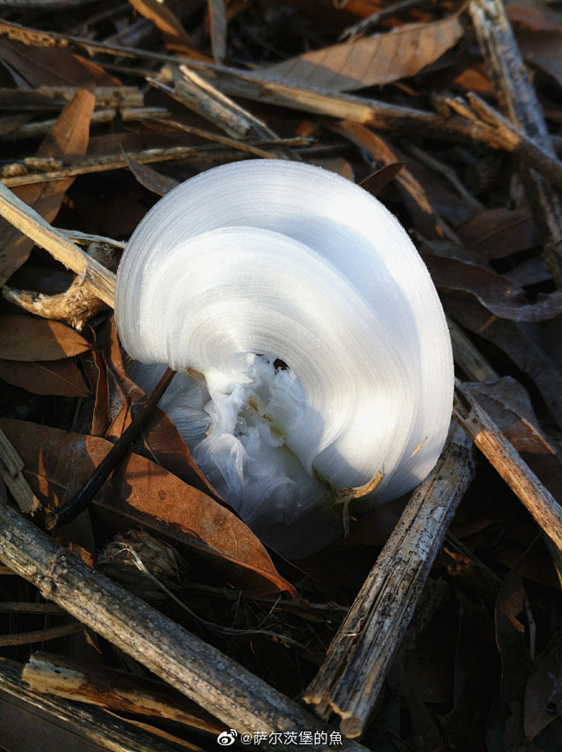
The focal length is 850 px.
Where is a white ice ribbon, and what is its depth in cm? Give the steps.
Position in the image: (303, 317)
Edges: (204, 173), (378, 501)
Size in pixels = √((378 − 204)² + (501 − 173)²) = 371 px
Actual size ≈ 8.9 cm
Depth = focal length × actual size / size in pixels = 850 × 8.9 / 371 = 20.4 cm
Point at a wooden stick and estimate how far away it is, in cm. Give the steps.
Position in the image: (391, 594)
Edges: (327, 717), (463, 433)
Size in pixels = √((463 − 327)² + (717 − 433)²) = 315 px
Actual size ≈ 6.9 cm
Depth = focal length × actual size / size in pixels = 850 × 6.9 / 315 = 18.6 cm
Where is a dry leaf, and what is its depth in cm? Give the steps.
Position in the image: (371, 57)
Edges: (269, 74), (460, 37)
Size in pixels = √((460 − 269)² + (74 − 37)²) = 195 px
Actual size ≈ 6.6 cm
Depth = focal length × actual size / size in pixels = 850 × 6.6 / 195 = 28.8 cm
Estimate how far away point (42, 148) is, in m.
0.254
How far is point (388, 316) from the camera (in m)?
0.195
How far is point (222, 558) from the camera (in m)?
0.199
